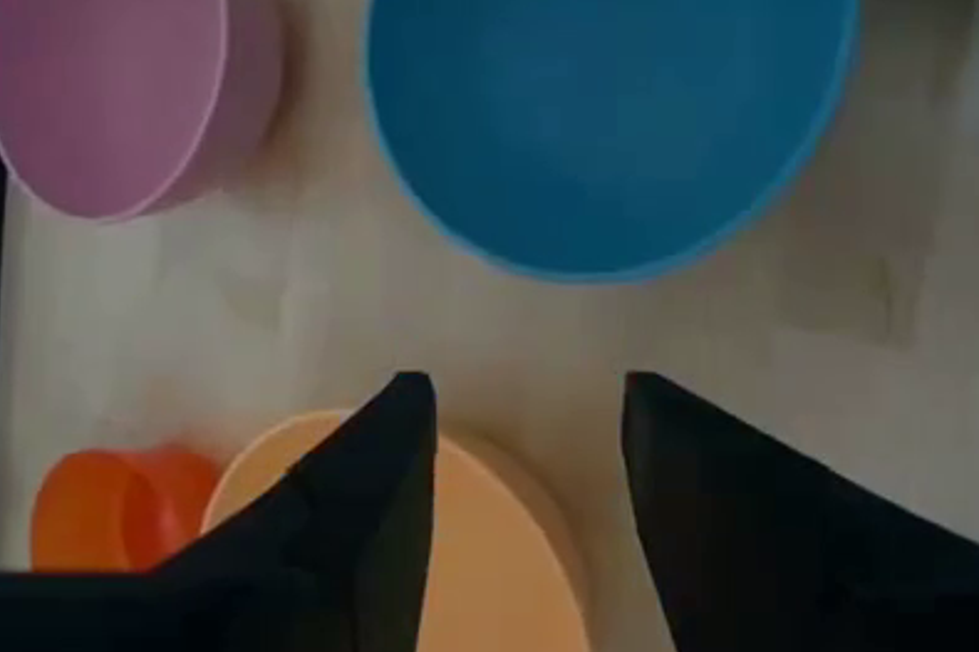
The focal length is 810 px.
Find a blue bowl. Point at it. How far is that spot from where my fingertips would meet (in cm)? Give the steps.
Where the fingertips would meet: pixel (538, 413), depth: about 11.0 cm
Blue bowl: pixel (610, 45), depth: about 28.8 cm
Ahead = object depth - fingertip depth = 28.8 - 11.0 = 17.8 cm
Right of the fingertips: about 4.2 cm
Down from the fingertips: about -10.1 cm
Total distance = sqrt(ahead^2 + right^2 + down^2) = sqrt(17.8^2 + 4.2^2 + (-10.1)^2) = 20.9 cm
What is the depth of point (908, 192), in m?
0.261
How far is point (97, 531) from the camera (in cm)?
42.8
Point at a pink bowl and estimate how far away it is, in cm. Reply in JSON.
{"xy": [130, 30], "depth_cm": 38.0}
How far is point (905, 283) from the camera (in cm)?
26.3
